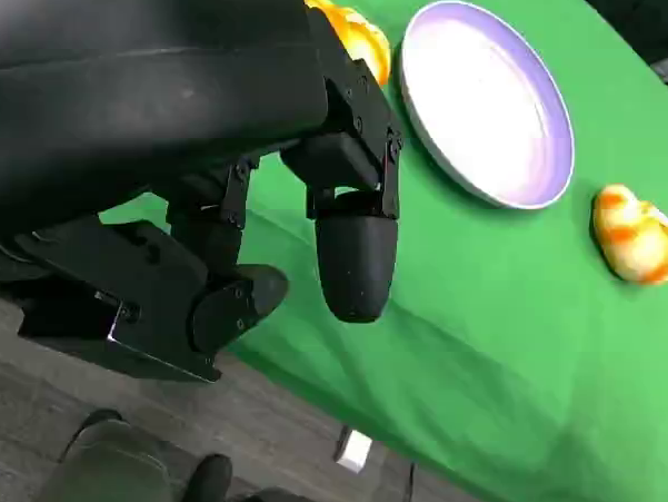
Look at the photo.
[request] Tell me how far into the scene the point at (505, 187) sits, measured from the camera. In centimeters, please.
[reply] about 36.6 centimeters
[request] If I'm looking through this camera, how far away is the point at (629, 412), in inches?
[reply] about 14.2 inches
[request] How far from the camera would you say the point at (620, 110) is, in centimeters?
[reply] about 52.2 centimeters
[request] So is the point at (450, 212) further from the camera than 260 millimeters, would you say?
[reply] yes
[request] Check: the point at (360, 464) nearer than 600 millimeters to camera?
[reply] no
